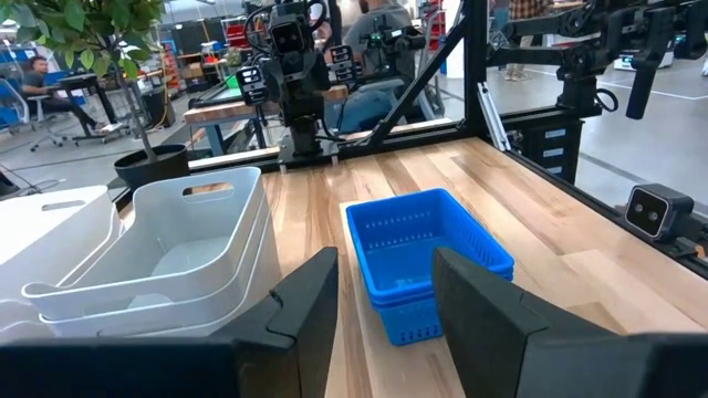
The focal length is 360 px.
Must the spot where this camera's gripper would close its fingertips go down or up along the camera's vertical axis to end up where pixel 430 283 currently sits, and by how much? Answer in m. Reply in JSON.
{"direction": "down", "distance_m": 0.041}

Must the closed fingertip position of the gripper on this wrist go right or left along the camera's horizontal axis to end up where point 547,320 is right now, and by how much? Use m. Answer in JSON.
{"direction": "right", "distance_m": 0.023}

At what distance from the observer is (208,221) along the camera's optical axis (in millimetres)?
413

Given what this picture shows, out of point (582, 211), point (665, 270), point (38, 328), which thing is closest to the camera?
point (38, 328)

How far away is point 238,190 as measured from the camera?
400mm

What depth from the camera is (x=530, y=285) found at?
0.347 m

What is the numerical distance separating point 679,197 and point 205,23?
14.109 ft

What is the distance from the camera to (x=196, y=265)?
388 mm

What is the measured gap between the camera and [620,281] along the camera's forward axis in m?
0.334

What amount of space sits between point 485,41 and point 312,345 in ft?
2.437

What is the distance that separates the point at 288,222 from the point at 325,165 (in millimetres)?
232

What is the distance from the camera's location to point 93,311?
0.747 ft

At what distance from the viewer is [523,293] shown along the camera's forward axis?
0.074 metres

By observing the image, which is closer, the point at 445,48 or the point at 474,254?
the point at 474,254

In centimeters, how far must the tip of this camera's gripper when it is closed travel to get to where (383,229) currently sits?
29.9

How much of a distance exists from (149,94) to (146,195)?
3944 millimetres

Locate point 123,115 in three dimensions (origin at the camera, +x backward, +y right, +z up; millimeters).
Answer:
(-4355, -2863, 1061)

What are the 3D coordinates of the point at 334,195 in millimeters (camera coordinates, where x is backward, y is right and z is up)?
(-602, -37, 11)

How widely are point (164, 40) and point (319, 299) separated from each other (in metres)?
4.513

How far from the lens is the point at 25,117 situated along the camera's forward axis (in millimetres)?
3810

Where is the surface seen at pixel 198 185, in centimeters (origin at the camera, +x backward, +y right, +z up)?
(-39.5, -17.5, 1.9)

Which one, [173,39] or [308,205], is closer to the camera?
[308,205]

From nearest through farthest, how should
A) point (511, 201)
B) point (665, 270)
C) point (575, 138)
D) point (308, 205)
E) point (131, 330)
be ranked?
point (131, 330), point (665, 270), point (511, 201), point (308, 205), point (575, 138)

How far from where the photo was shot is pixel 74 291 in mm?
219

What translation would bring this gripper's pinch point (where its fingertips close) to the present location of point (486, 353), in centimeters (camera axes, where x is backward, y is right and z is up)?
(3.7, 1.6, -1.2)

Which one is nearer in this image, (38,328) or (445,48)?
(38,328)
